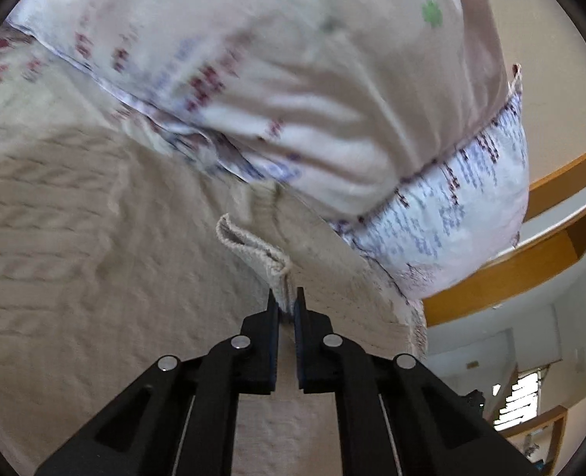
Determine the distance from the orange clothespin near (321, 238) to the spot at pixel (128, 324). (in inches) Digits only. Orange clothespin not visible.
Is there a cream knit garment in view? Yes.
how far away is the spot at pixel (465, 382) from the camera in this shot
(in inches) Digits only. 102.9
